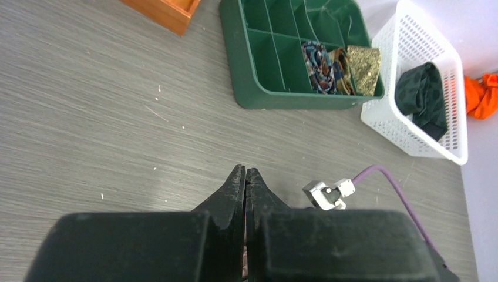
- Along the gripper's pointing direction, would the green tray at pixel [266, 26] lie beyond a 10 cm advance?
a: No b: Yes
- b: Yes
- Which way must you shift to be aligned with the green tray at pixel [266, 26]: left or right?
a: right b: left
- a: right
